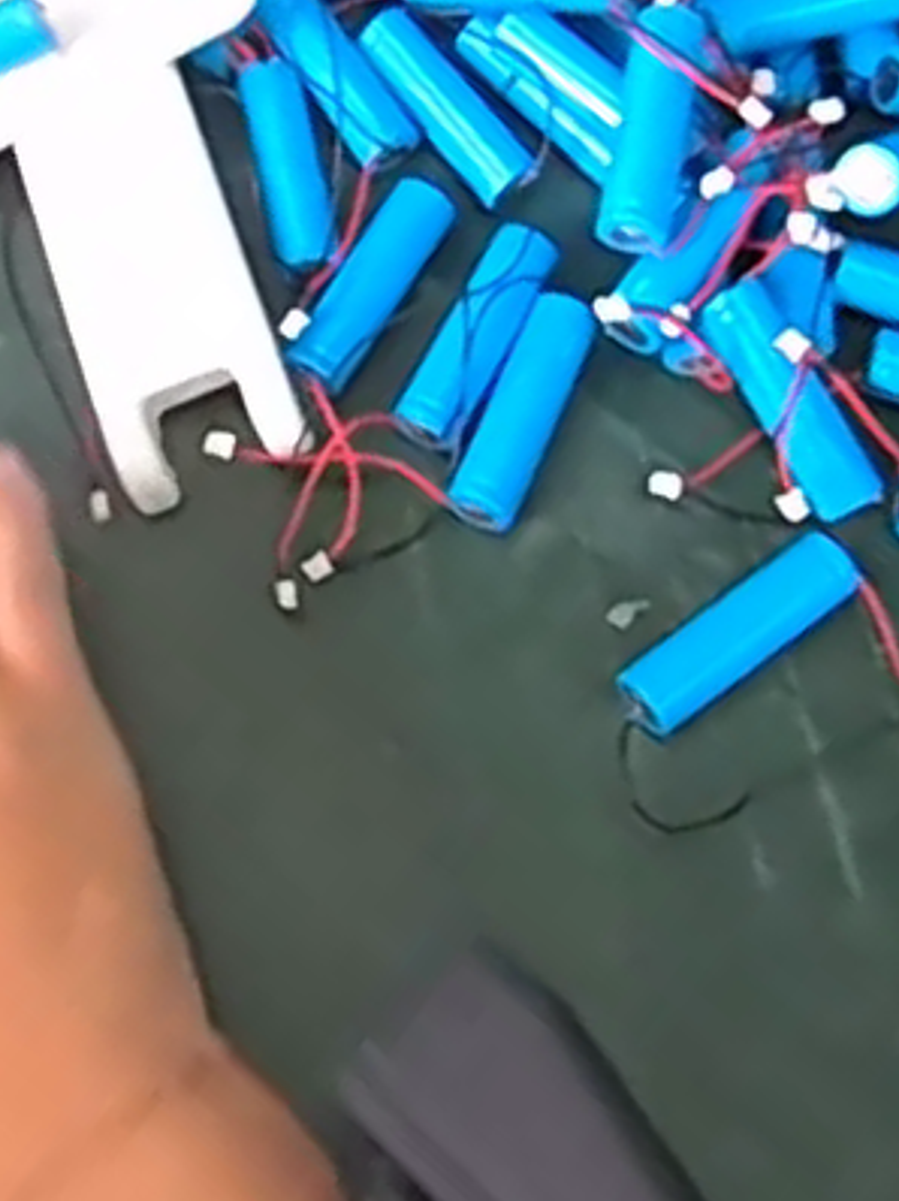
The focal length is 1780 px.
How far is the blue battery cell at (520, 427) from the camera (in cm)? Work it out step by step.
Edge pixels: (574, 296), (471, 525)
Physical span ≈ 5.2 cm
Span in pixels = √((574 − 471)² + (525 − 296)²) = 251 px
Distance = focal length × physical span / span in pixels = 1780 × 5.2 / 251 = 36.9 cm
